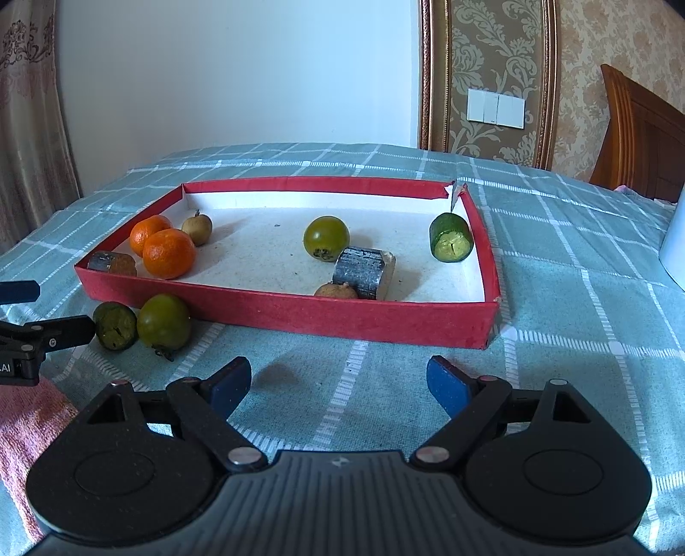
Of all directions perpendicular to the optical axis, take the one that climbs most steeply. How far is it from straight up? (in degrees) Roughly 35 deg
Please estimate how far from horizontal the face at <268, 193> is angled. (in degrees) Roughly 67 deg
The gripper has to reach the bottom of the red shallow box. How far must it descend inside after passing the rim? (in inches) Roughly 1.2 inches
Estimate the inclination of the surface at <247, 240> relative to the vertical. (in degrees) Roughly 89 deg
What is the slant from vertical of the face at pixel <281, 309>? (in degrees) Roughly 6 deg
